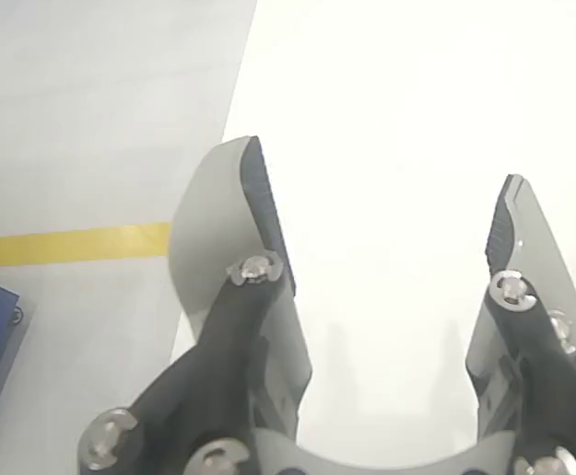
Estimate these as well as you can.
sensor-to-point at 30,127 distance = 1.87 meters
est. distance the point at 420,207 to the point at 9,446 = 1.31 meters
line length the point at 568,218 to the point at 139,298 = 1.20 meters
